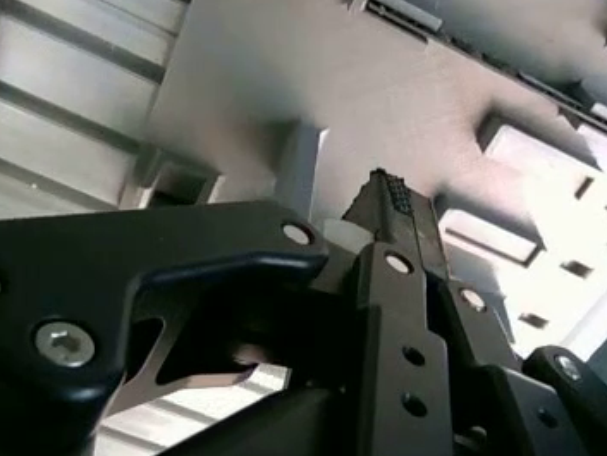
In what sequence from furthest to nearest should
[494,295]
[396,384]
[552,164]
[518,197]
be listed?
[494,295], [518,197], [552,164], [396,384]

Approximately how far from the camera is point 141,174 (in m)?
0.337

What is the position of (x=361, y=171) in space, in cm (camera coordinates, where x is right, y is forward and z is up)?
(2.8, 32.8, 2.7)

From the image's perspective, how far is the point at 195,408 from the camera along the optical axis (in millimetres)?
430

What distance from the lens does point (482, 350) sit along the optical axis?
0.111m

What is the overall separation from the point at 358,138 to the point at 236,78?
0.062 metres

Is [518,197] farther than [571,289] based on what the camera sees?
No

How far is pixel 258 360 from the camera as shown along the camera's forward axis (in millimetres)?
116

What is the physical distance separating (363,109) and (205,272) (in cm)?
22.5

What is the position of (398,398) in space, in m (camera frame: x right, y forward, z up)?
(0.012, 0.084, -0.021)

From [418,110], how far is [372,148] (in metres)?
0.028

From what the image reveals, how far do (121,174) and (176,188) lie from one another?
0.111 ft

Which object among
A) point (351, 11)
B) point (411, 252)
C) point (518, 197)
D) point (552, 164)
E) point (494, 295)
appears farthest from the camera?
point (494, 295)

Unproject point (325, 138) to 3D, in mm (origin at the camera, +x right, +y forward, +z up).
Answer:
(11, 321, 41)

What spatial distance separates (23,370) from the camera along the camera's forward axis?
0.071 metres

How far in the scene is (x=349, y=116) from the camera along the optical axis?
0.315 meters

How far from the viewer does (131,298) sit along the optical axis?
0.088m

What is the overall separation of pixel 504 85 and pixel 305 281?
0.721ft

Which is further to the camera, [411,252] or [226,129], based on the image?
[226,129]

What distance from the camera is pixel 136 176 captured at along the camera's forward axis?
339 millimetres

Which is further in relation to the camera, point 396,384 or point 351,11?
point 351,11

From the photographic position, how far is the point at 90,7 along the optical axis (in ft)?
1.001
